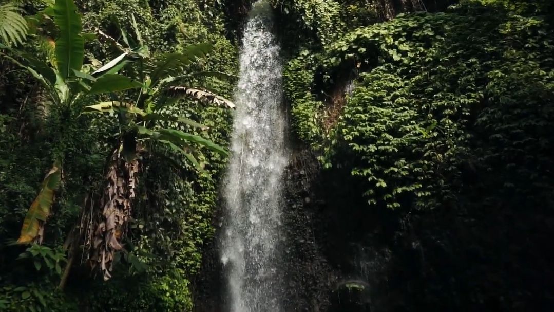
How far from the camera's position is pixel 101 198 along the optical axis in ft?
21.3

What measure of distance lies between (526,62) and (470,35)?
1293 millimetres

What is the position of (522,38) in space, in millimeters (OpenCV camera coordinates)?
(4452, -2119, 7879)

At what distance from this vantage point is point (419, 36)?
360 inches

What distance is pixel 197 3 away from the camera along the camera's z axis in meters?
12.2

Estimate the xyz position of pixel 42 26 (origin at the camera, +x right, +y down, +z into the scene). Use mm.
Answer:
(-4266, -2352, 7914)

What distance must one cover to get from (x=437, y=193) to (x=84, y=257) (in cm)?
573

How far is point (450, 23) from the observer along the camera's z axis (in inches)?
352

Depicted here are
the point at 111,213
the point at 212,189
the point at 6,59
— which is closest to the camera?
the point at 111,213

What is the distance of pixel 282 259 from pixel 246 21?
23.7 ft

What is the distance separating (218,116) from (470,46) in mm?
5652

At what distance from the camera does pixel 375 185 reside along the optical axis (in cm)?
790

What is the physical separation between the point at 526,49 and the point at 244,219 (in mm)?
6354

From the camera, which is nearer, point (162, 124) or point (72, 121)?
point (72, 121)

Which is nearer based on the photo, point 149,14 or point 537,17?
point 537,17

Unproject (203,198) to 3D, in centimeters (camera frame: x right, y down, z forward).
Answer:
(-160, 93, 947)

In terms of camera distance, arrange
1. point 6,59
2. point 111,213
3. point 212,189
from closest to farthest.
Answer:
point 111,213 < point 6,59 < point 212,189

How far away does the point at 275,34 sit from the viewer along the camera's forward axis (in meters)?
12.1

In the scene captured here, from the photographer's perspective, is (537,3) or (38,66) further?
(537,3)

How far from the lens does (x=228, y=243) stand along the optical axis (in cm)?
926

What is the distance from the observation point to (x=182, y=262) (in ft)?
28.7

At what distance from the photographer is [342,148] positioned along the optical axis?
28.1ft

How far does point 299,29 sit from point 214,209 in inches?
206
